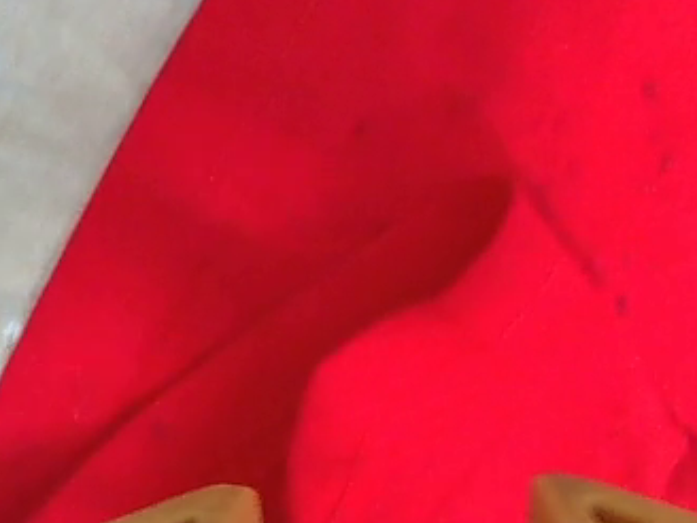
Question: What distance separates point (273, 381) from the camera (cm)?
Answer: It's 13.3 centimetres away.

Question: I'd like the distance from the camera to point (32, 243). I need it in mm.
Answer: About 124 millimetres from the camera.

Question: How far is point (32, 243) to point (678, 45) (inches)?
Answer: roughly 4.4 inches

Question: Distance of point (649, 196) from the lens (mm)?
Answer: Approximately 143 millimetres.

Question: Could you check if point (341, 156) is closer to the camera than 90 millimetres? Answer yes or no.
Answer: no

